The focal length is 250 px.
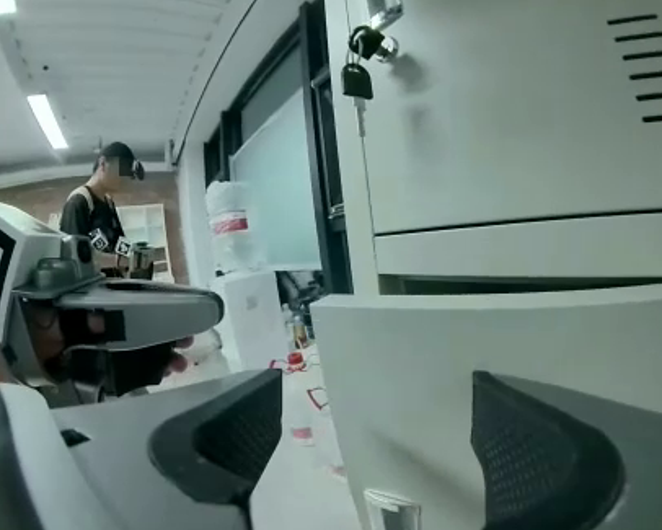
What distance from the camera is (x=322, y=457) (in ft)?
2.603

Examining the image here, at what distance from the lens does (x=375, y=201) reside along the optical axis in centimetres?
18.3

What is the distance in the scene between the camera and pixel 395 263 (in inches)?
7.02

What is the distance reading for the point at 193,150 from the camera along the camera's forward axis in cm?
325.8

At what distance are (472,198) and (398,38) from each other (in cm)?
13.6

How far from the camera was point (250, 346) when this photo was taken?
1.214 m

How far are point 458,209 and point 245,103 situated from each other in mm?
3011

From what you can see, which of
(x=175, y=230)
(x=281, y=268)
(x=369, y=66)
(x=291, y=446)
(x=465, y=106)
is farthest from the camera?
(x=175, y=230)

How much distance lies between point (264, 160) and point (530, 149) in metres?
2.196

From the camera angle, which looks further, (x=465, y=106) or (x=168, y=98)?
(x=168, y=98)

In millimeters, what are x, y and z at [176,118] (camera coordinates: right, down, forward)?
(-2210, -1987, 2925)

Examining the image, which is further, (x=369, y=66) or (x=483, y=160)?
(x=369, y=66)

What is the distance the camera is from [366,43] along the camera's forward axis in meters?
0.133

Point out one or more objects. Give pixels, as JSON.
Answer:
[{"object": "door", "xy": [586, 344]}]

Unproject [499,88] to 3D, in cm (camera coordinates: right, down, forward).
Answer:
(9.1, -9.9, 9.9)

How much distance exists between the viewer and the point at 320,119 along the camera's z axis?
1.269m

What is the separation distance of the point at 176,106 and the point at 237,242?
284.4 cm

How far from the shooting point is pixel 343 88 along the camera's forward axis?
139 millimetres
